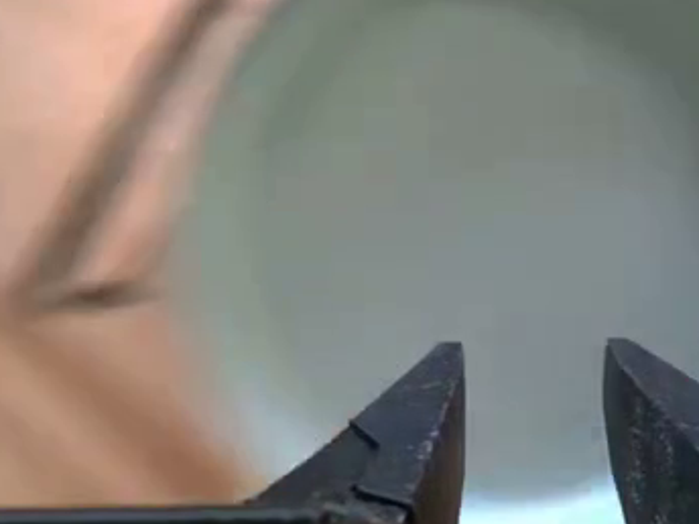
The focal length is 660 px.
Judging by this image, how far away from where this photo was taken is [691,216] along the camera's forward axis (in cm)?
17.1

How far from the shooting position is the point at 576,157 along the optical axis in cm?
18.4

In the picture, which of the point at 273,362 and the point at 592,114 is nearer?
the point at 592,114

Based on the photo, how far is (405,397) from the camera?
0.271ft

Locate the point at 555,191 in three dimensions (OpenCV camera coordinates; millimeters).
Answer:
(60, -21, 186)

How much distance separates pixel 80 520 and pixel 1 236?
1.554 ft

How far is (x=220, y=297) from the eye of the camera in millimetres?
230

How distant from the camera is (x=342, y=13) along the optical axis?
211 millimetres

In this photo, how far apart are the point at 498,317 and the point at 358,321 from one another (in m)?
0.045

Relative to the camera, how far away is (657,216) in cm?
17.5

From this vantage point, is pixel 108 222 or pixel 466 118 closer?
pixel 466 118

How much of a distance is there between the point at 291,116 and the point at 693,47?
125 mm

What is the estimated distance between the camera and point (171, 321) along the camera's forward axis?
41.4cm

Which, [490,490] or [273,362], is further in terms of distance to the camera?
[273,362]

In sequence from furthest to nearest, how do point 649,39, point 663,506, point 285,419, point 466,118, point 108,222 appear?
point 108,222
point 285,419
point 466,118
point 649,39
point 663,506

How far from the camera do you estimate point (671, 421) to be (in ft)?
0.227

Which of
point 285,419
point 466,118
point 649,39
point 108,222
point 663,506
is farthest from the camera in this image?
point 108,222

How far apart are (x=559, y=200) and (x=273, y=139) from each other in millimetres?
96

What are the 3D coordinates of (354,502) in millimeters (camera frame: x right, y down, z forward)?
(1, 21, 59)

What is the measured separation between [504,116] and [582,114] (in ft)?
0.075

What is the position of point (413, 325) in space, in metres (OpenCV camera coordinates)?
(0.020, 0.020, 0.202)

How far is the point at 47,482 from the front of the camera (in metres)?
0.443

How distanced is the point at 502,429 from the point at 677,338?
5.7 centimetres
